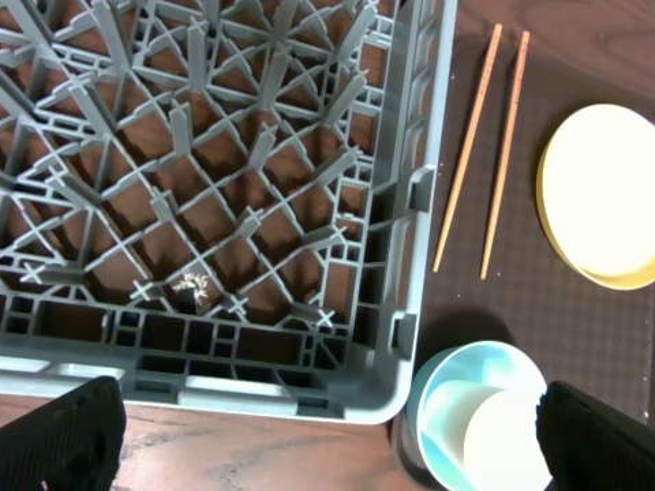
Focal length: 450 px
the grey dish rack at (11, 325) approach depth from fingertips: 165 mm
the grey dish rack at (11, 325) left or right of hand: left
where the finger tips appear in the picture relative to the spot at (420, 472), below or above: above
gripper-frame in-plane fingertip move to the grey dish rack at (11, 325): 210 mm left; 101 mm down
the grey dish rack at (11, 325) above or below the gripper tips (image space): above
